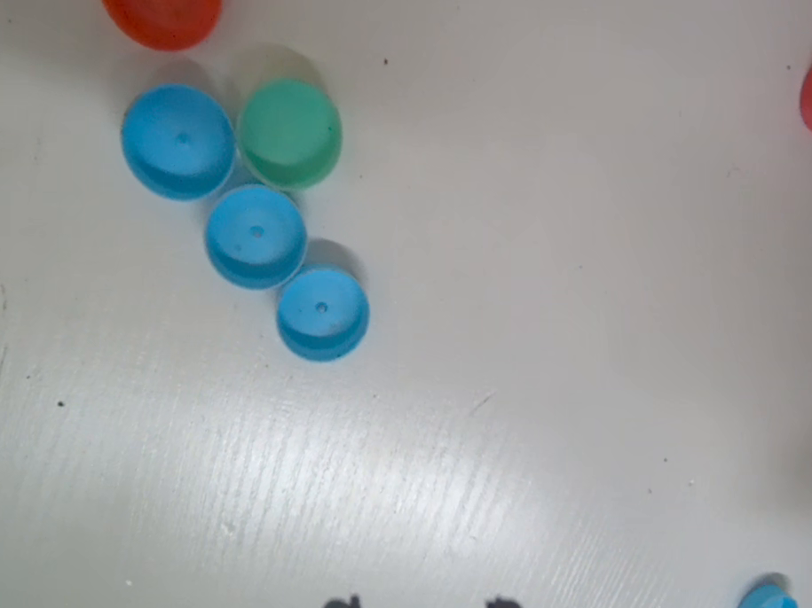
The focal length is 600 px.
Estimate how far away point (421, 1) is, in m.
0.157
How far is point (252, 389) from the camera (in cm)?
17.5
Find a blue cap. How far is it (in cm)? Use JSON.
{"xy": [180, 140], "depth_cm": 14.9}
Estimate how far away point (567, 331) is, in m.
0.197
